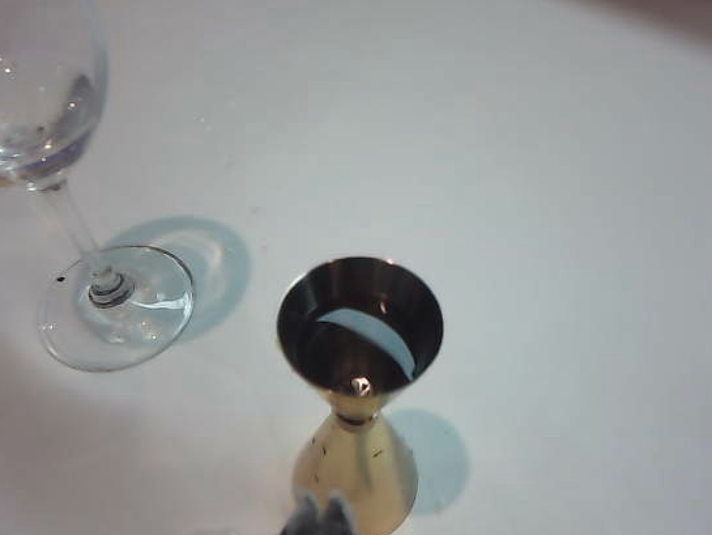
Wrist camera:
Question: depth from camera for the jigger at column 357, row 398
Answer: 0.152 m from the camera.

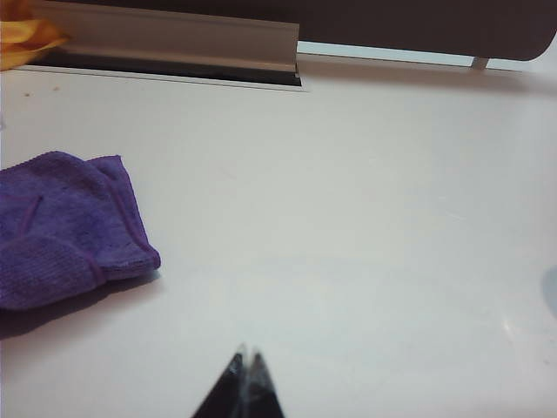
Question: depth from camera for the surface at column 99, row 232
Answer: 0.279 m from the camera.

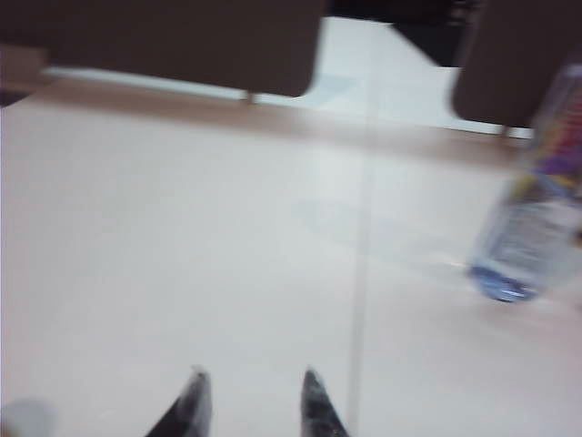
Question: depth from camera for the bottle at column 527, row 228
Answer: 0.326 m from the camera.

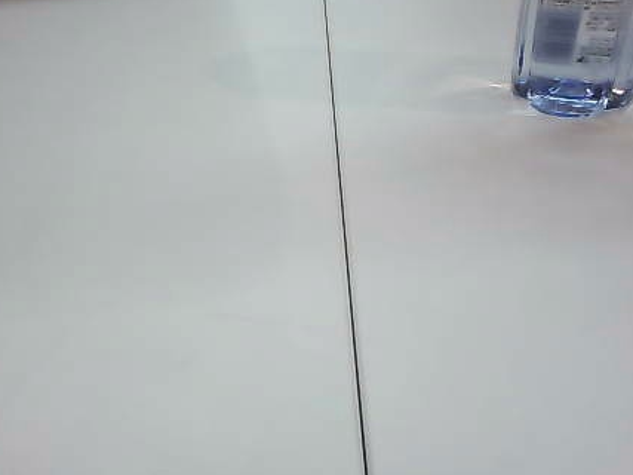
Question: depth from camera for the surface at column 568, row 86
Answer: 0.354 m from the camera.

